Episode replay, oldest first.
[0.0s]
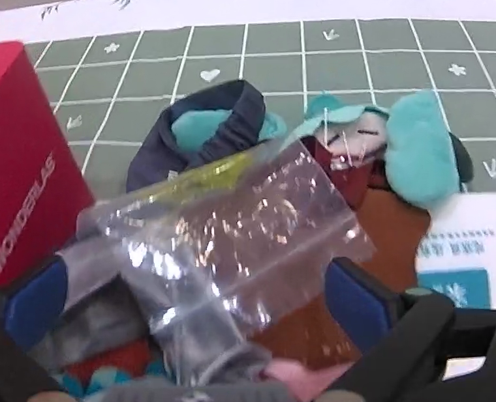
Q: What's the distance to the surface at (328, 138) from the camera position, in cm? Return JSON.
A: {"answer_cm": 25.4}
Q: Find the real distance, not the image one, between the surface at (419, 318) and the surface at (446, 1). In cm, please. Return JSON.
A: {"answer_cm": 40.2}
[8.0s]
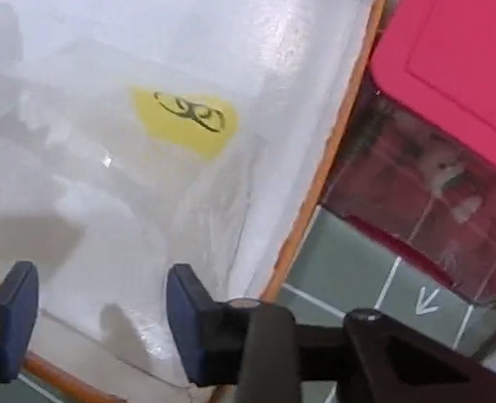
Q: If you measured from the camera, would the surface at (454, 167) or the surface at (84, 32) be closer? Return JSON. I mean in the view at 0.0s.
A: {"answer": "surface at (454, 167)"}
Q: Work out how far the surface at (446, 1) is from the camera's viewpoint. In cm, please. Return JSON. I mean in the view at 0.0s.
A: {"answer_cm": 39.8}
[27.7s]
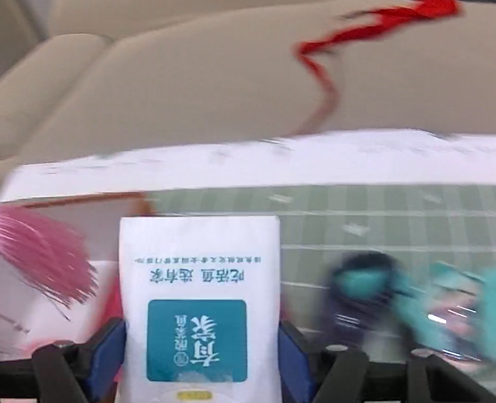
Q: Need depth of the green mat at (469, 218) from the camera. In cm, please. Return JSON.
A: {"answer_cm": 39.9}
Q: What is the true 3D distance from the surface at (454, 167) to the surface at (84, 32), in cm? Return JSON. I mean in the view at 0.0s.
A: {"answer_cm": 35.8}
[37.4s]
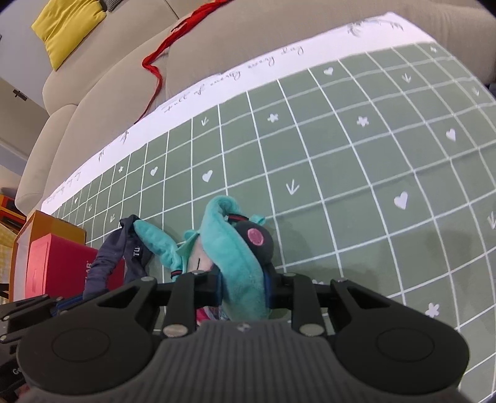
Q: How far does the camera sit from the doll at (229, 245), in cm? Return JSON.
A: {"answer_cm": 11.3}
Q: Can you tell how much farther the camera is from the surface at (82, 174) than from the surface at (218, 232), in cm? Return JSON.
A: {"answer_cm": 37.3}
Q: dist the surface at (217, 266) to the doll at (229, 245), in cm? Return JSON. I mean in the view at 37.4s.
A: {"answer_cm": 1.2}
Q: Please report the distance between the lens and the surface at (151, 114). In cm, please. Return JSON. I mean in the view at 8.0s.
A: {"answer_cm": 27.0}
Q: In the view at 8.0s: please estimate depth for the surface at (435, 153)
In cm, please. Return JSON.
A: {"answer_cm": 18.7}
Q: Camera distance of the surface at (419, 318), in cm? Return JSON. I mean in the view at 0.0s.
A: {"answer_cm": 8.6}
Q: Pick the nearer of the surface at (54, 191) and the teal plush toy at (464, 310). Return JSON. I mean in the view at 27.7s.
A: {"answer": "teal plush toy at (464, 310)"}
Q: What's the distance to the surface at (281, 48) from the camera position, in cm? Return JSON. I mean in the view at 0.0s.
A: {"answer_cm": 37.4}
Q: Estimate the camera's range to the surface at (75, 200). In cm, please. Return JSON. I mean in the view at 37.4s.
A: {"answer_cm": 46.1}
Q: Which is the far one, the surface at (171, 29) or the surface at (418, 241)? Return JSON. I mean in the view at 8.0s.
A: {"answer": "surface at (171, 29)"}
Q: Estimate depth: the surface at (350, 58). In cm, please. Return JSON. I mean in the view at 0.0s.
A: {"answer_cm": 35.4}
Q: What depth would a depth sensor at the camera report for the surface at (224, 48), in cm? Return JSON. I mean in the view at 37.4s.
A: {"answer_cm": 40.5}
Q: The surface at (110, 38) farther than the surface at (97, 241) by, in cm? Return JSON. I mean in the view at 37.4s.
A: {"answer_cm": 37.6}
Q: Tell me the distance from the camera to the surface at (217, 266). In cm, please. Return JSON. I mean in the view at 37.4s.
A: {"answer_cm": 11.3}
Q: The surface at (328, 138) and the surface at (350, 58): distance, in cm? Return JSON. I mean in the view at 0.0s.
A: {"answer_cm": 13.0}
